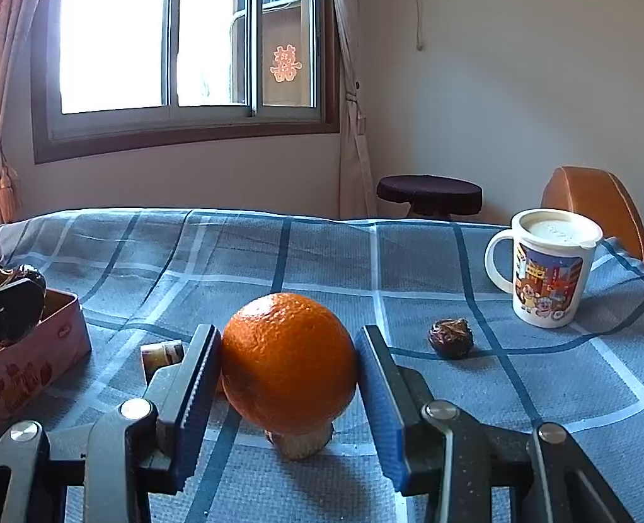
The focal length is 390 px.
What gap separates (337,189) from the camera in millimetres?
2546

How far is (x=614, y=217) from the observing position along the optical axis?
97.3 cm

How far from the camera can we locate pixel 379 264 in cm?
42.6

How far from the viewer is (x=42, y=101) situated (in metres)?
0.923

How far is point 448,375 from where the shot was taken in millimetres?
281

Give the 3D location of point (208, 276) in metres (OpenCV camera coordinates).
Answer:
(-0.123, 0.018, 0.409)

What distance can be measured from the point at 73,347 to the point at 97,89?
4.305ft

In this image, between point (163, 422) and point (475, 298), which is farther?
point (475, 298)

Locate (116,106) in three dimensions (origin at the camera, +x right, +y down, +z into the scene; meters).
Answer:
(-0.787, -0.592, 1.253)

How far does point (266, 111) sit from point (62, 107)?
111.1cm

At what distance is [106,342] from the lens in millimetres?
295

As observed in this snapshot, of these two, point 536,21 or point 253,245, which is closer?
point 253,245

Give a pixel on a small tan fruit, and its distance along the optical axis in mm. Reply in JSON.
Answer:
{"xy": [300, 443], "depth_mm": 199}

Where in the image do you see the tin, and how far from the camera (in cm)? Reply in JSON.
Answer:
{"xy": [29, 362], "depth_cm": 21.2}

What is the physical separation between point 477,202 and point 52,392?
205.5 centimetres

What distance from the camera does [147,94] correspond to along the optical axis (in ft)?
4.460

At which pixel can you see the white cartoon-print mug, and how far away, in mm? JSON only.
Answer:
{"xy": [549, 276], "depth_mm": 318}

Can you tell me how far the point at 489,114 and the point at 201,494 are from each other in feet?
8.105

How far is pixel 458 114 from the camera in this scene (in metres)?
2.237
